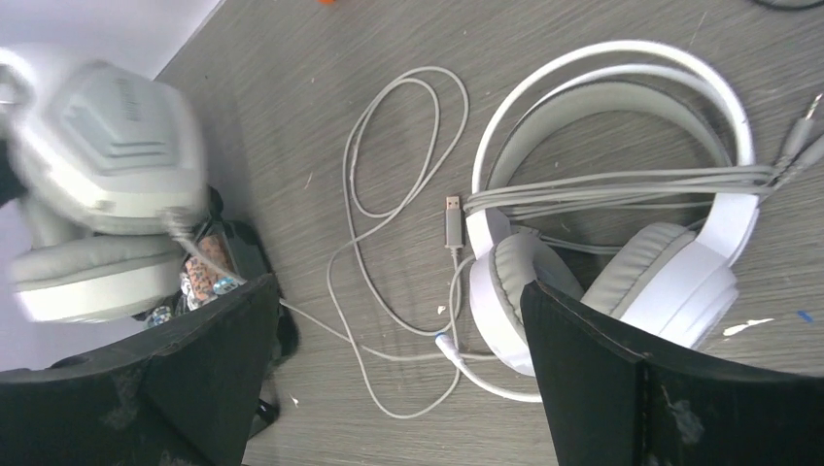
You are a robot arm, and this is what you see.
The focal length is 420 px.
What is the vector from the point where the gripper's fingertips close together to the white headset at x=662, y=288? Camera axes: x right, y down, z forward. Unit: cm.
(13.3, 0.8, 6.4)

